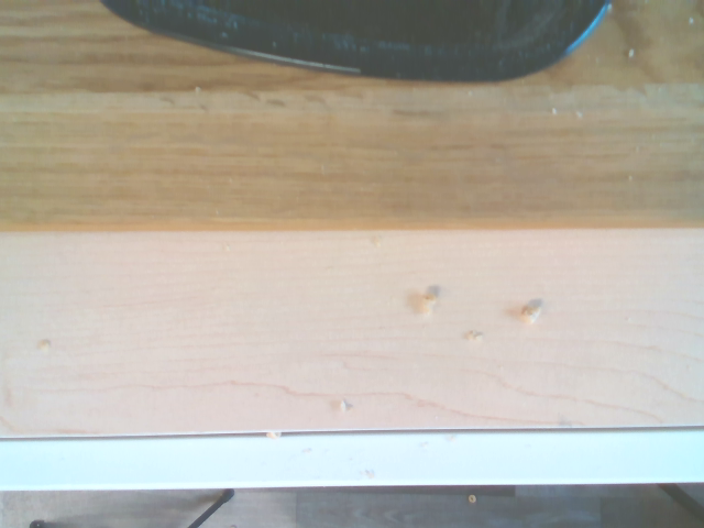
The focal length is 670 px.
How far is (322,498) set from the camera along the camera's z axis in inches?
29.80
